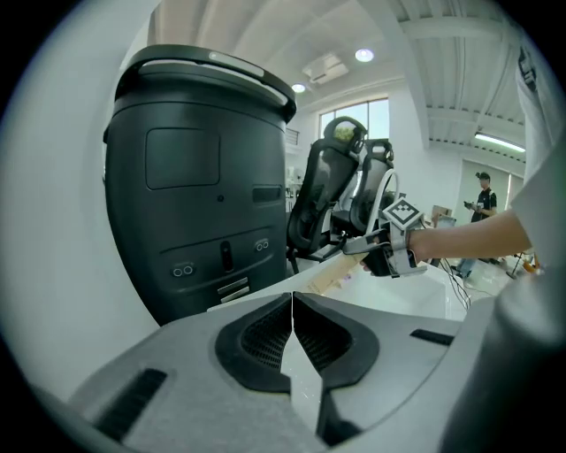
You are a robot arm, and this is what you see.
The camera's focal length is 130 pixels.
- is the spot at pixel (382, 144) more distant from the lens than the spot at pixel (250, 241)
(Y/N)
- Y
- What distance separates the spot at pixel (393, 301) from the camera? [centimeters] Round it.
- 30 centimetres
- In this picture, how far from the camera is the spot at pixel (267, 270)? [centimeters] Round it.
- 47 centimetres
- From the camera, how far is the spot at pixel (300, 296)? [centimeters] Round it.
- 10 centimetres
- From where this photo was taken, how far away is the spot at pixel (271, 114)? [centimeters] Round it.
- 32 centimetres
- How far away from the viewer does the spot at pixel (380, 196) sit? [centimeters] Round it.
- 35 centimetres
